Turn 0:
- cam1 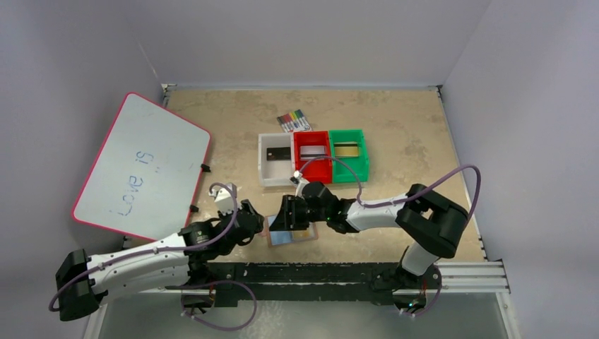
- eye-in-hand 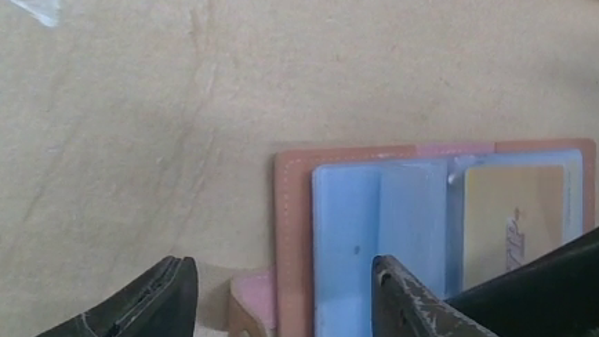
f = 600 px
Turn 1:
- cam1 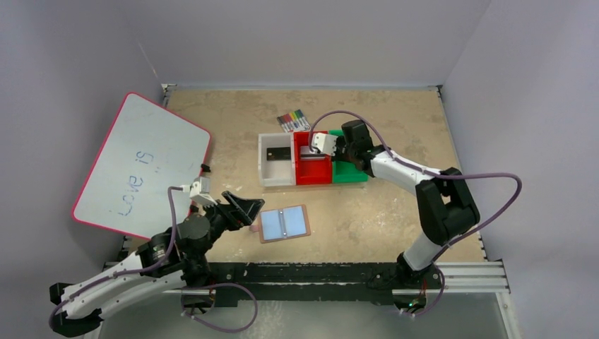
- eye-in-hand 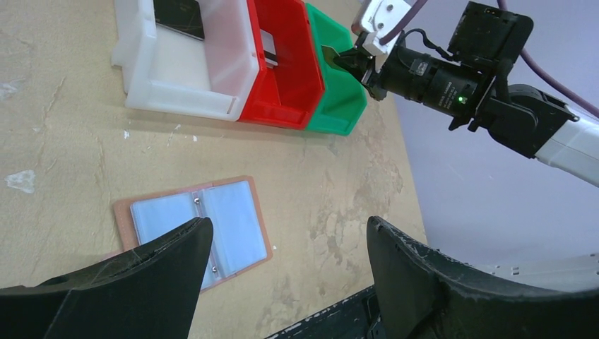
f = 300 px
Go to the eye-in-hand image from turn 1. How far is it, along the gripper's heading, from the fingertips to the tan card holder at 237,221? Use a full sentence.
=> The tan card holder at 237,221 lies ahead of the gripper tips, along the gripper axis, by 0.109 m.
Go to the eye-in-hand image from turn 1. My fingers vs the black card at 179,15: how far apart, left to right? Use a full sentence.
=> Lining my fingers up with the black card at 179,15 takes a sideways move of 0.138 m left.
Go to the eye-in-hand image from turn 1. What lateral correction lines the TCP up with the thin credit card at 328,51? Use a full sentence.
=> Relative to the jaws, the side-to-side position of the thin credit card at 328,51 is 0.047 m right.
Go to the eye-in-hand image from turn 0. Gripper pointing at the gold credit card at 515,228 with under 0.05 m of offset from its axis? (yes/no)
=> no
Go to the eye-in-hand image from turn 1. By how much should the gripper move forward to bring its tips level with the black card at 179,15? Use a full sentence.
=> Measured along the approach axis, the fingertips are short of the black card at 179,15 by 0.294 m.
